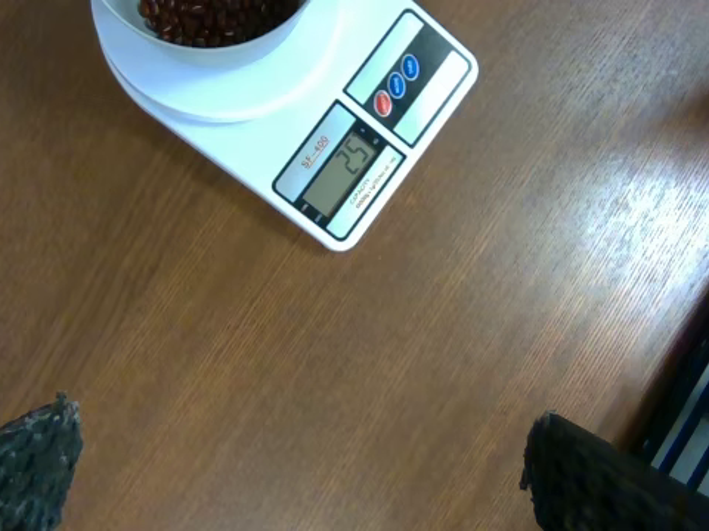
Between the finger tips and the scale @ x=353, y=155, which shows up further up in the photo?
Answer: the scale @ x=353, y=155
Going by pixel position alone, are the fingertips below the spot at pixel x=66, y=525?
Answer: no
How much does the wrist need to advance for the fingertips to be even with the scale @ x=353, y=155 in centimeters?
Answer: 22 centimetres
